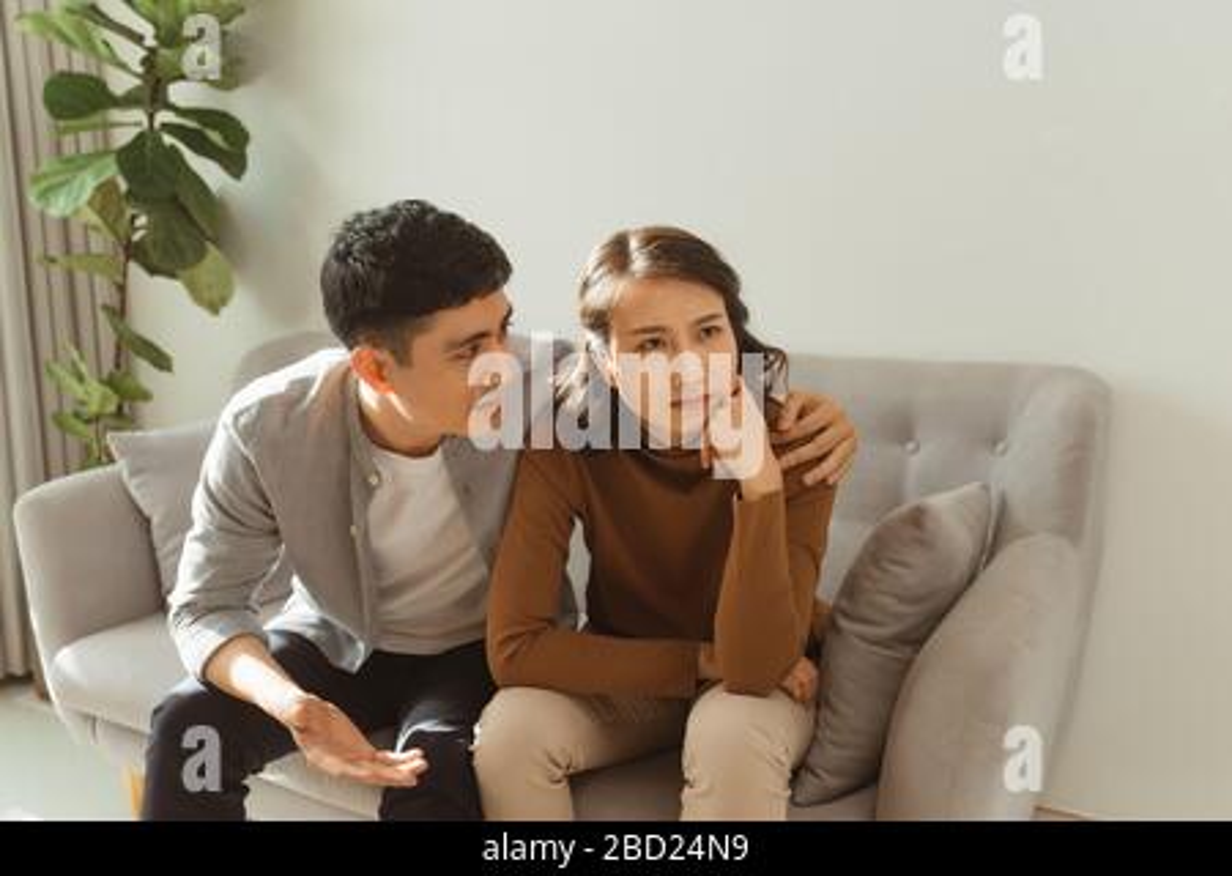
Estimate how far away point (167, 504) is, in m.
2.188
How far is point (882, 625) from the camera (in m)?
1.505
